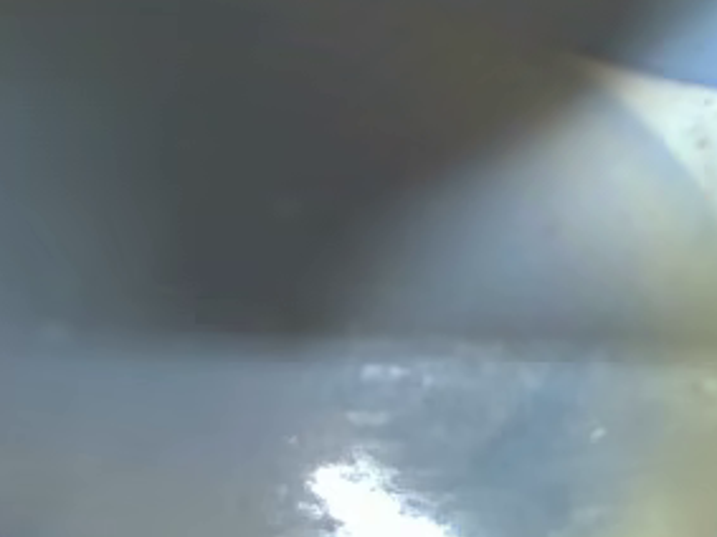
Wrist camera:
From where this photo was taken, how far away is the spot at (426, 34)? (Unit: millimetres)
around 47 mm
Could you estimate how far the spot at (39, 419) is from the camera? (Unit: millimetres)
around 69 mm
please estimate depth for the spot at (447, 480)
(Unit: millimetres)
around 71 mm
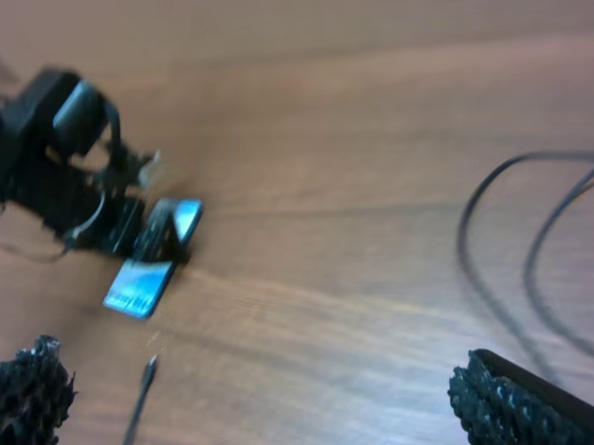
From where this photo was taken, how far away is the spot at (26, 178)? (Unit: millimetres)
around 322 mm
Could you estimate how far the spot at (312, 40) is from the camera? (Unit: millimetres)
around 599 mm
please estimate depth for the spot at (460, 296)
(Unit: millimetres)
around 375 mm
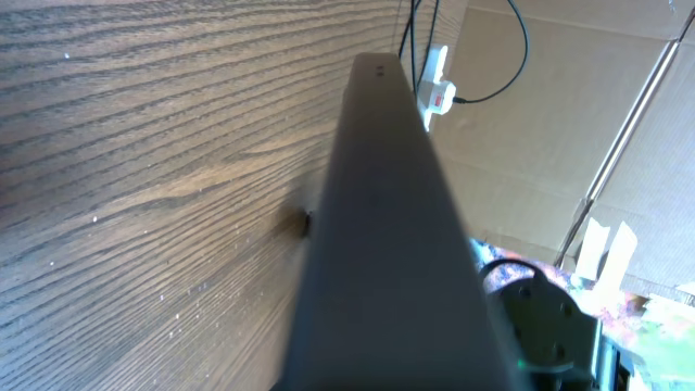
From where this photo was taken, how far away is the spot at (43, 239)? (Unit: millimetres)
around 117 mm
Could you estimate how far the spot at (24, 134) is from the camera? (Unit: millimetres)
around 103 mm
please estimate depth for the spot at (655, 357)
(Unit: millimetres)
around 978 mm
